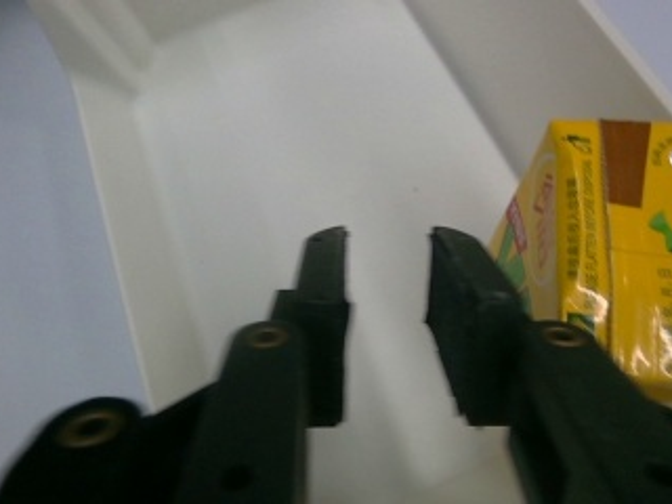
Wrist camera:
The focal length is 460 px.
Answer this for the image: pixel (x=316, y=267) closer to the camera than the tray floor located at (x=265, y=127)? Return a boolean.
True
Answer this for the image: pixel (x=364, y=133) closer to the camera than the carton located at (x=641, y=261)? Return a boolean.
False
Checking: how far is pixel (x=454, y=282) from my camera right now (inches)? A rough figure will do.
3
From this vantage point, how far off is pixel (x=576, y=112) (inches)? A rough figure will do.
7
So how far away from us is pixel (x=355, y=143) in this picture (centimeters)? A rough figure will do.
24
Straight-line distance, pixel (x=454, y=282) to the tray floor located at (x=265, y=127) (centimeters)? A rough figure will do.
19
